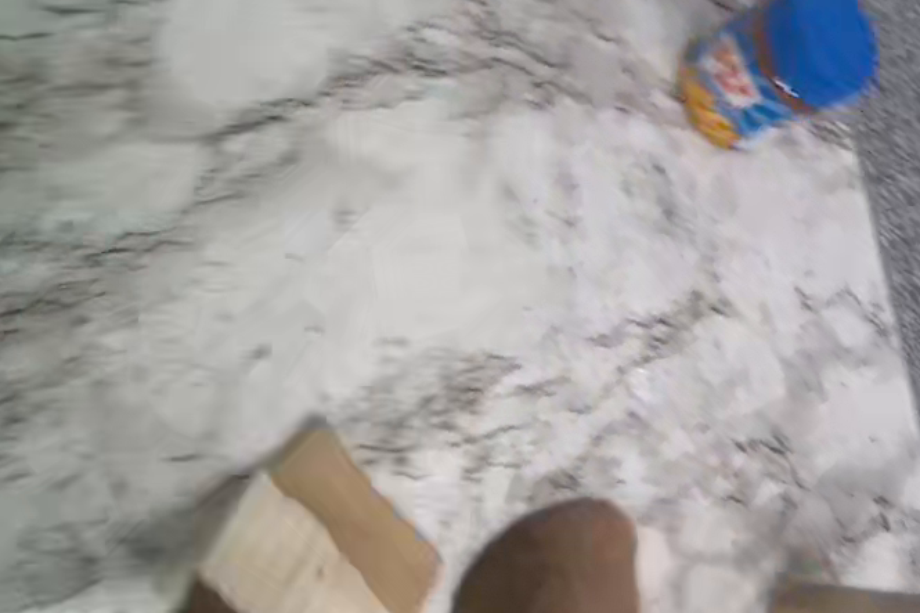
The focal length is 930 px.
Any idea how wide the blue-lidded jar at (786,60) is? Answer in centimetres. Approximately 5.0 centimetres.
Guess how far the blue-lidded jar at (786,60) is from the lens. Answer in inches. Approximately 16.3 inches.
